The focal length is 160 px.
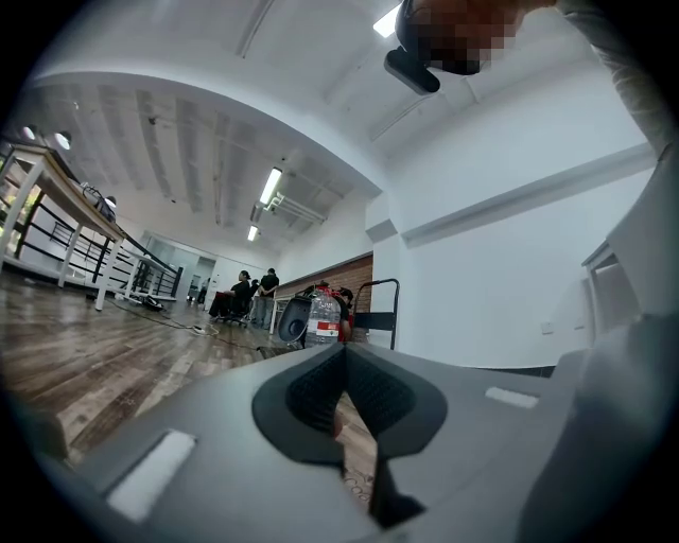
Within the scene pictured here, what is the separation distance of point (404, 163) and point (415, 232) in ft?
15.541

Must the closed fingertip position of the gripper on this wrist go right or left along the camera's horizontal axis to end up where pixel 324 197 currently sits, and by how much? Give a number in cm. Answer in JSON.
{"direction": "left", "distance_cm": 196.1}

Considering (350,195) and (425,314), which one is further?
(350,195)

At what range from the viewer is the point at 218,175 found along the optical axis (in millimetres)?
12162

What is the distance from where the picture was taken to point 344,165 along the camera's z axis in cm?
722.8

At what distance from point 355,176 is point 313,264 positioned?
8892 mm

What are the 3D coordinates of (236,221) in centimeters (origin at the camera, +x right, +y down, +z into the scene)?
(-1486.2, -680.3, 1897.4)

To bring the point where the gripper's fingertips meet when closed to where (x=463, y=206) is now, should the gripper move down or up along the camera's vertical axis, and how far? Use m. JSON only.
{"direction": "up", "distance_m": 2.720}

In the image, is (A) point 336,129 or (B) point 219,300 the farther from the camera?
(B) point 219,300

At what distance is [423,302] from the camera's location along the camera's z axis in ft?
21.666

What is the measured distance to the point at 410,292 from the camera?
7.178m

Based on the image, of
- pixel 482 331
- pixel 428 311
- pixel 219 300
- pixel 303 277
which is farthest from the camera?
pixel 303 277

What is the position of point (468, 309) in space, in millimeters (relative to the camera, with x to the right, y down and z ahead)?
(4662, 1452, 5152)

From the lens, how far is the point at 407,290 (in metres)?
7.181

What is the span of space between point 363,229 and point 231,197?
15.787 meters

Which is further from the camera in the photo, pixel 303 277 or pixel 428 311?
pixel 303 277

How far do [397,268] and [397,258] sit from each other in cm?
54.4

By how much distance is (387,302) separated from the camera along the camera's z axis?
709.5 centimetres

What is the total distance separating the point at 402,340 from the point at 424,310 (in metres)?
1.637

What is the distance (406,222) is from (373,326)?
5.198 m

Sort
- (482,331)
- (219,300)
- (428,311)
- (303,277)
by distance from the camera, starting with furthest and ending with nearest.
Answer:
(303,277) > (219,300) > (428,311) > (482,331)

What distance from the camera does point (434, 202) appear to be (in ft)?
21.448

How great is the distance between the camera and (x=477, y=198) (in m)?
5.056

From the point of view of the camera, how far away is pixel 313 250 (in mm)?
15503

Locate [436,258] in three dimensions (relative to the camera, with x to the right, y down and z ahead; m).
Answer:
(4.091, -0.570, 6.647)

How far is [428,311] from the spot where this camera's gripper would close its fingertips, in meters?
7.359

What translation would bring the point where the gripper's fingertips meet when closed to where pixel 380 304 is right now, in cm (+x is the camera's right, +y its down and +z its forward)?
(164.7, 155.3, 728.4)
